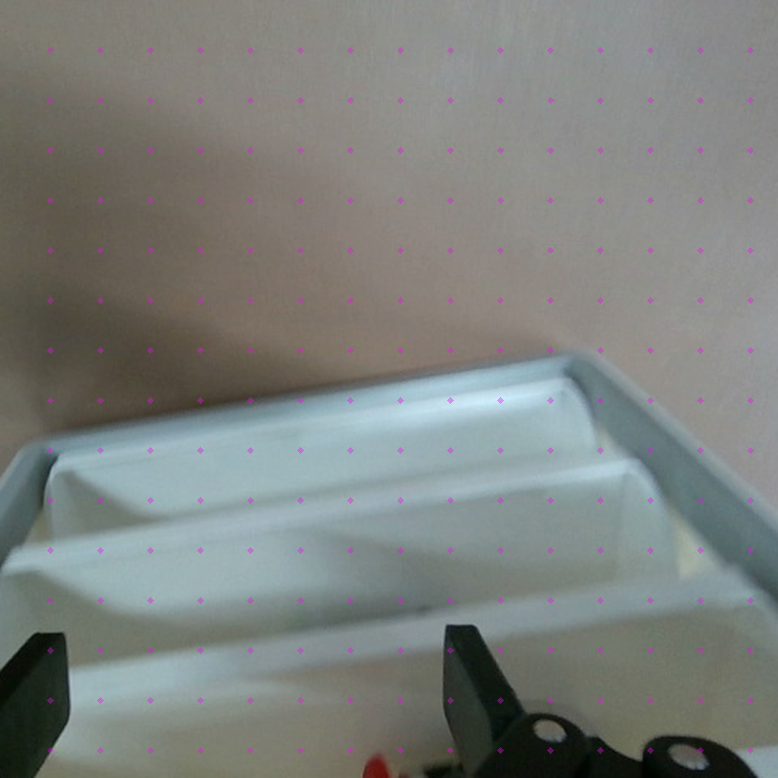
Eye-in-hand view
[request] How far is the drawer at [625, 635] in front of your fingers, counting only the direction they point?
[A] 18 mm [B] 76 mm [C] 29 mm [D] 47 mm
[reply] A
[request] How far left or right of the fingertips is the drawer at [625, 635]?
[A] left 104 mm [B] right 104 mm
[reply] B
